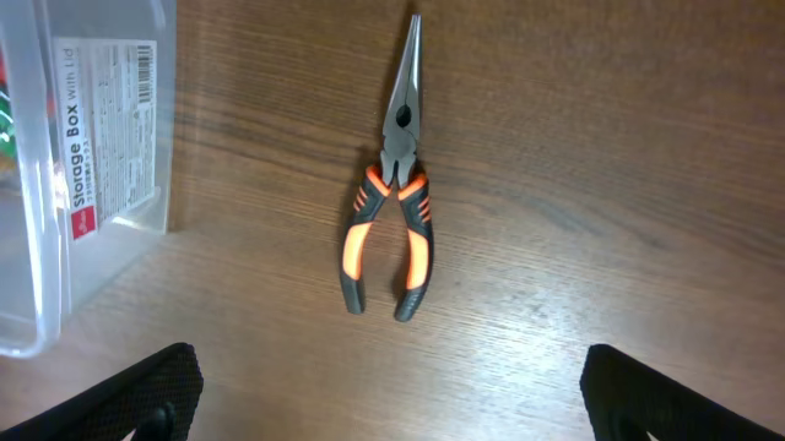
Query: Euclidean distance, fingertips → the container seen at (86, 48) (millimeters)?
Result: 162 millimetres.
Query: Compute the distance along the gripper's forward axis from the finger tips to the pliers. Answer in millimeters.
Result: 129 millimetres.
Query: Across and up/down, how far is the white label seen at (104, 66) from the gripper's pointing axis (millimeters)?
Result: Left by 117 millimetres, up by 61 millimetres.
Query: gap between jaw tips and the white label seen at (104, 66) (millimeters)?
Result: 165 millimetres.
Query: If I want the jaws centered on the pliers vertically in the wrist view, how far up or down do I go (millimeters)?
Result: Up by 9 millimetres.
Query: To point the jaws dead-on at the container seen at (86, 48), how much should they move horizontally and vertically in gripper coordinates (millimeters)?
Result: Left by 115 millimetres, up by 68 millimetres.
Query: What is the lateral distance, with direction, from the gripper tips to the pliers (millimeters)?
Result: Right by 5 millimetres.
